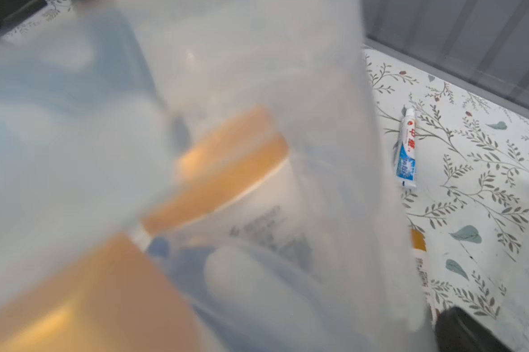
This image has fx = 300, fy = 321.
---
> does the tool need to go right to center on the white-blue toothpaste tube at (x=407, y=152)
yes
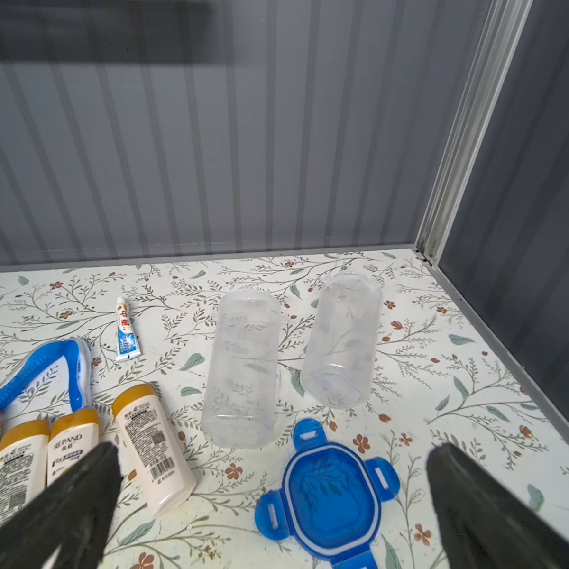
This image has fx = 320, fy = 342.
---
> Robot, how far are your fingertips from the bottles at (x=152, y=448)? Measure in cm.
roughly 24.9 centimeters
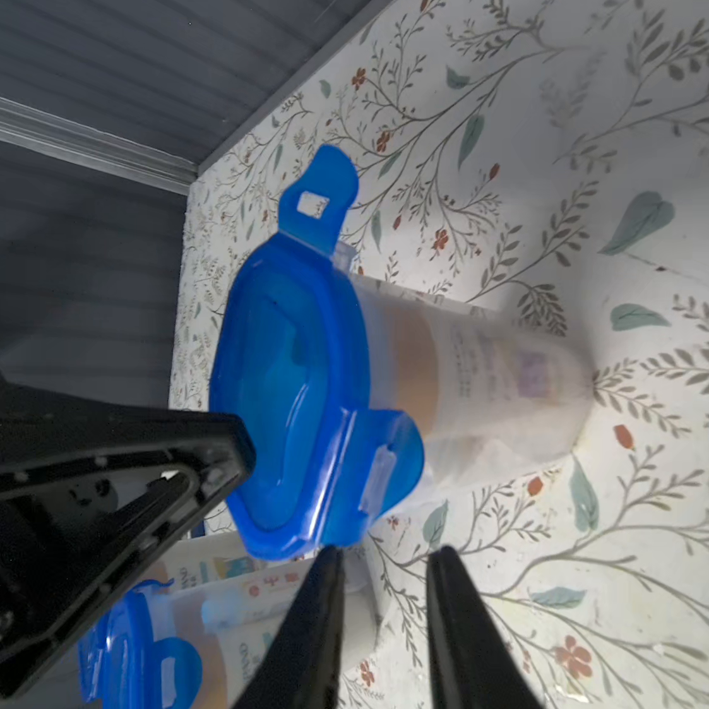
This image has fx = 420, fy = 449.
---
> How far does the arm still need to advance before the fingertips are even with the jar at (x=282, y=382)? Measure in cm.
roughly 3.8 centimeters
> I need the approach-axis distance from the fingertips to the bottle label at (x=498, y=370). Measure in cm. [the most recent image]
roughly 6.3 centimeters
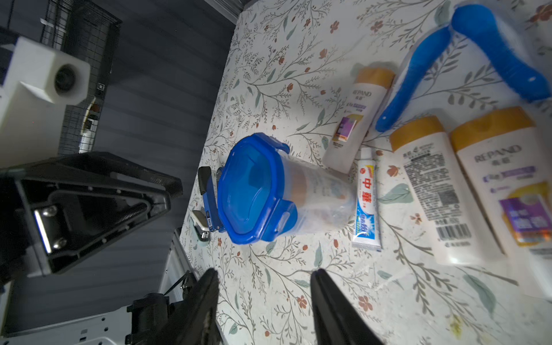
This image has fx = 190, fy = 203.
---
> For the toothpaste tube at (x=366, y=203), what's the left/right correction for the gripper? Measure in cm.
11.0 centimeters to the right
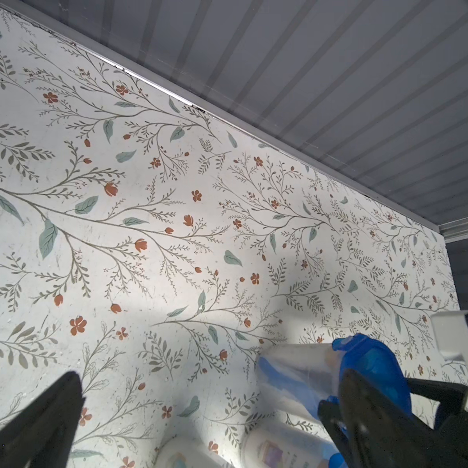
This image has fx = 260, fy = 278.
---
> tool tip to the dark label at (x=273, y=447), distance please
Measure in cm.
roughly 24.9 centimeters
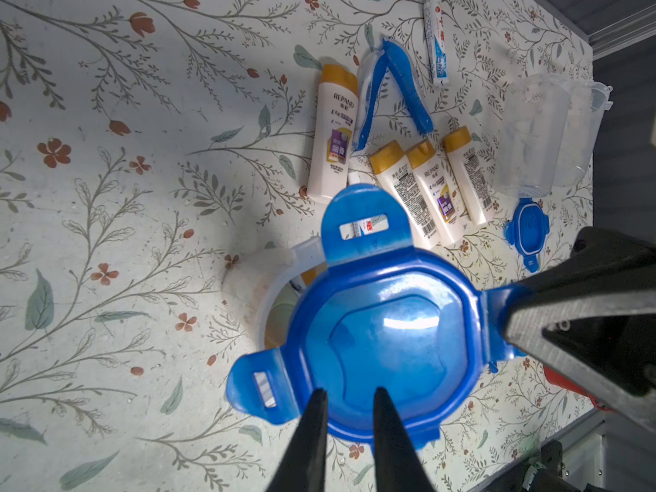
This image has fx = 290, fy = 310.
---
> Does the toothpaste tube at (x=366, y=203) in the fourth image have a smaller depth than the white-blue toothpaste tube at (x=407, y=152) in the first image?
yes
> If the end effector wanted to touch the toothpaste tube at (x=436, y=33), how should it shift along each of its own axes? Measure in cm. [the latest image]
10.9 centimeters to the right, 13.3 centimeters up and 35.1 centimeters forward
